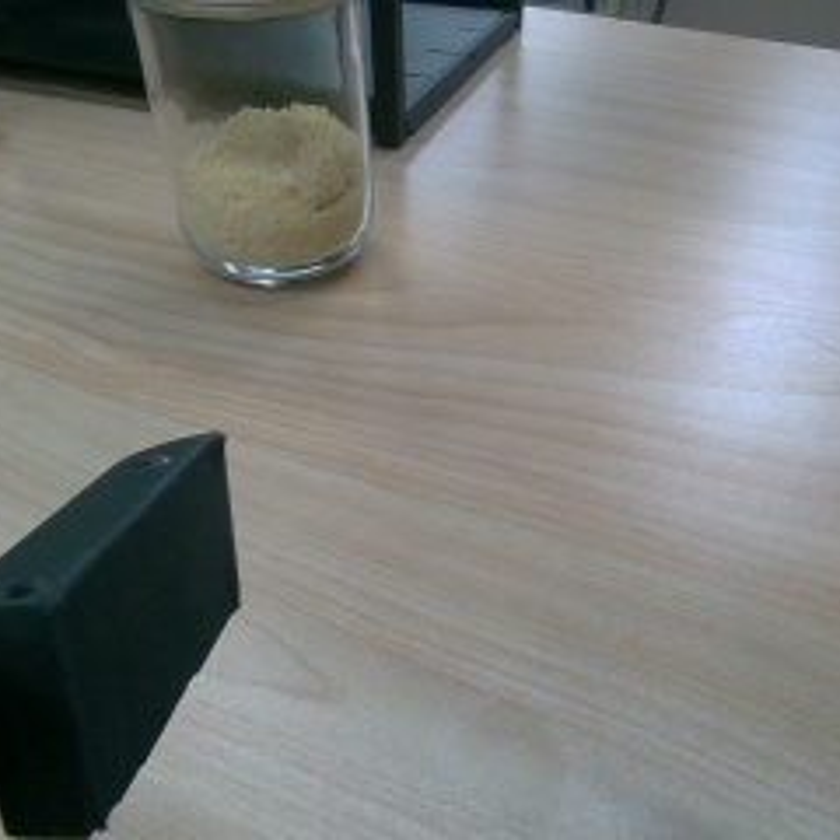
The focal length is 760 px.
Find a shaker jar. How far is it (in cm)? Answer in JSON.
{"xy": [257, 85], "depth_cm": 19.4}
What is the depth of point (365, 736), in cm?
13.2
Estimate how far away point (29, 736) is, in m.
0.061
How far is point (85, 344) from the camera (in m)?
0.211
